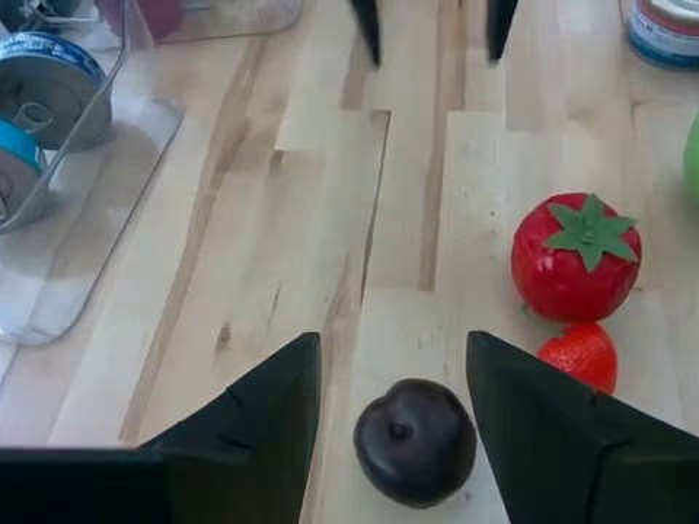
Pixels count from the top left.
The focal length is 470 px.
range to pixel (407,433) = 208 millimetres.
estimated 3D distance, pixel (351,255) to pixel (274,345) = 77 millimetres.
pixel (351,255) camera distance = 314 millimetres.
